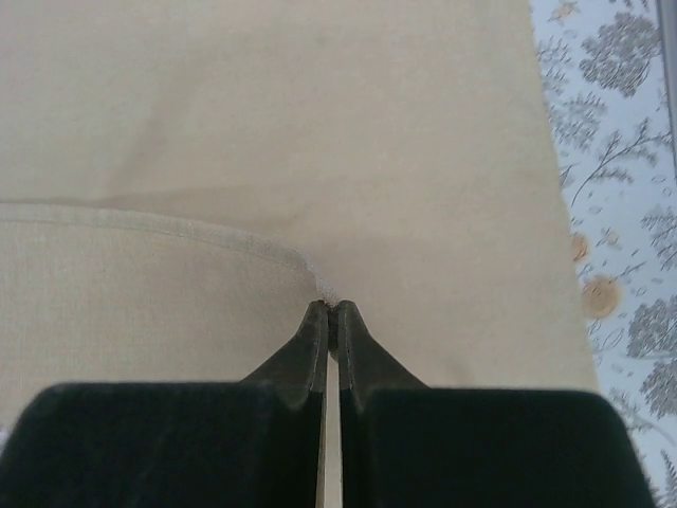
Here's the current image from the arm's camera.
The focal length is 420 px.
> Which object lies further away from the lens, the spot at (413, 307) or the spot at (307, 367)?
the spot at (413, 307)
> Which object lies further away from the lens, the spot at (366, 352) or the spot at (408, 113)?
the spot at (408, 113)
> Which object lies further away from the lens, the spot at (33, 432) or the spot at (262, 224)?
the spot at (262, 224)
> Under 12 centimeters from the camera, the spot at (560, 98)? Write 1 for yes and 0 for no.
0
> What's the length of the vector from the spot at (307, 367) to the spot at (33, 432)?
5.8 centimeters
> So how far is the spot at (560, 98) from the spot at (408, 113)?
11.0 centimeters
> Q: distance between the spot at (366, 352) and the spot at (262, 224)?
17.2 centimeters
